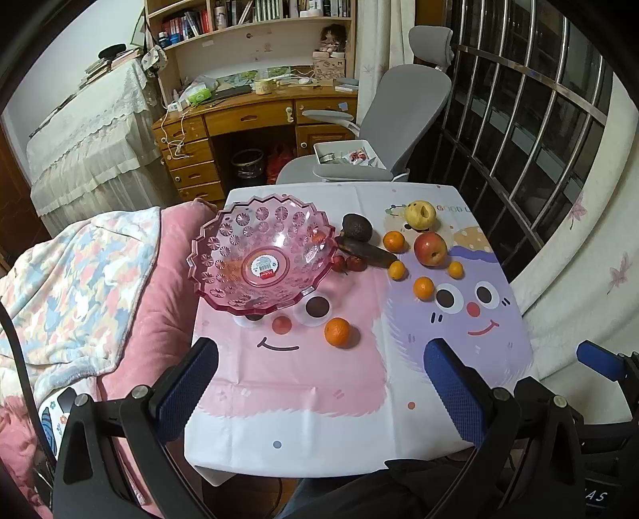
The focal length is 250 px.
- Depth comparison between the red apple and pixel (505, 181): which is farther? It may not be in the frame, in which case answer "unknown".
- Pixel (505, 181)
- At which pixel can you see any table, and how far away, in inches? It may not be in the frame, in which case answer "unknown".
- (303, 431), 12.2 in
- Locate a wooden desk with one point. It may not be in the frame, in which case answer "unknown".
- (247, 116)
- Say the depth of pixel (200, 301).
- Around 17.3 in
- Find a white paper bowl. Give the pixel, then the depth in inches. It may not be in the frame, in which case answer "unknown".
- unknown
- Where in the image can you see a yellow pear? It may not be in the frame, in which case answer "unknown".
- (419, 214)
